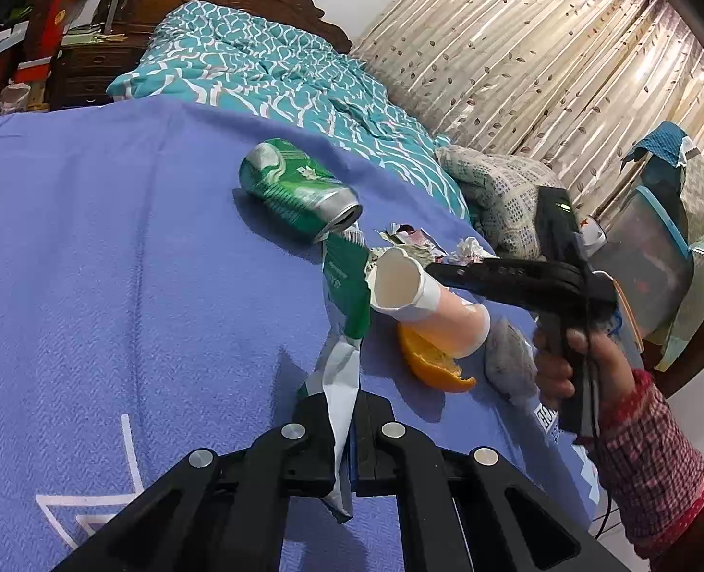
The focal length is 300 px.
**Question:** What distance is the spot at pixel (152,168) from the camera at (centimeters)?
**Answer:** About 19.8 centimeters.

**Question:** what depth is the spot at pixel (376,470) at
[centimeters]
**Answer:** Approximately 6.5 centimeters.

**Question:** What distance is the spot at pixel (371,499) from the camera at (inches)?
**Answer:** About 4.9 inches.

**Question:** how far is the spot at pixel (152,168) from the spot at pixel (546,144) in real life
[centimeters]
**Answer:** They're about 154.7 centimeters apart.

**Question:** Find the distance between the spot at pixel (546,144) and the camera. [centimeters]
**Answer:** Somewhere near 108.8 centimeters.

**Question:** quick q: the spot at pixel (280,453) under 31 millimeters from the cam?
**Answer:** Nope

